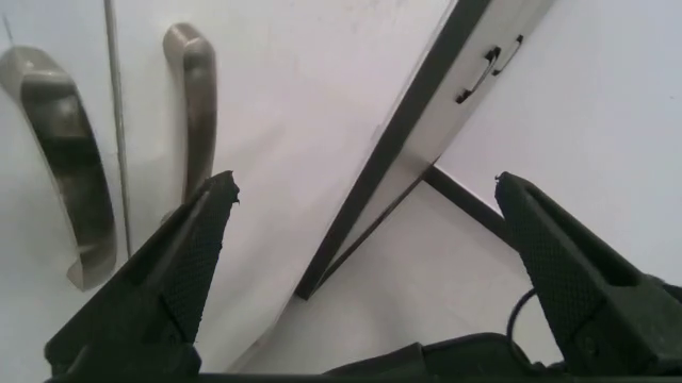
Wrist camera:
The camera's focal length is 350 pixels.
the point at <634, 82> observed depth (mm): 989
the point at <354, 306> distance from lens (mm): 993
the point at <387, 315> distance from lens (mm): 1005
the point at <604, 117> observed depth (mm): 1060
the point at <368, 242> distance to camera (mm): 1149
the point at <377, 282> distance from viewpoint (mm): 1070
